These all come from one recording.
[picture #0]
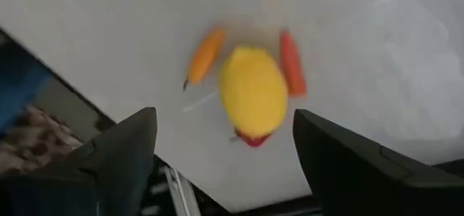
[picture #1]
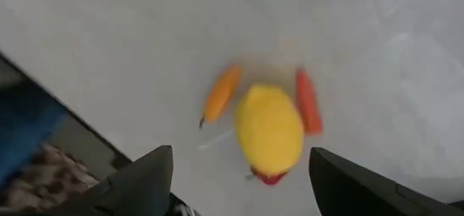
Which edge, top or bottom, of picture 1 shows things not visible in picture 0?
top
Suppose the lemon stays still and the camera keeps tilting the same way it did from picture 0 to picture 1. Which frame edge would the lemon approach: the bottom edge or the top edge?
the bottom edge
